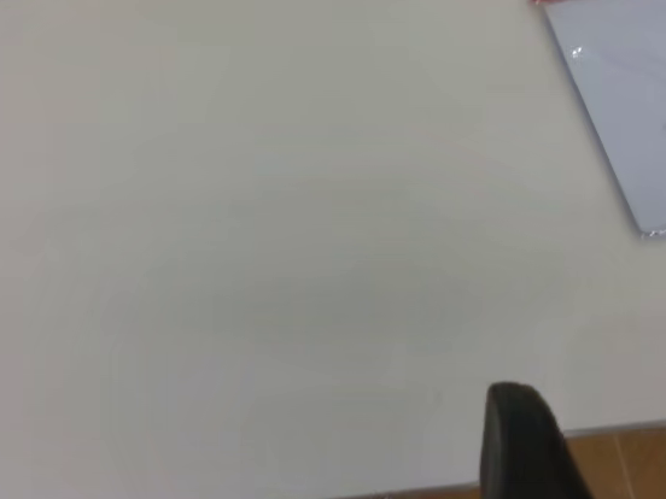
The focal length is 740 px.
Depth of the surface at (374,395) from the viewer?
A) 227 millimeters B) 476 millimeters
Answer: B
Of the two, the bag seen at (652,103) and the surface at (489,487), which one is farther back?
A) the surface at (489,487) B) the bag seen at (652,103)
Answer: B
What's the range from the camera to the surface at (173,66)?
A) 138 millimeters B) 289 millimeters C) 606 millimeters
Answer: C
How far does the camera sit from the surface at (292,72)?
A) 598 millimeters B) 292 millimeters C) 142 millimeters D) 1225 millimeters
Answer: A
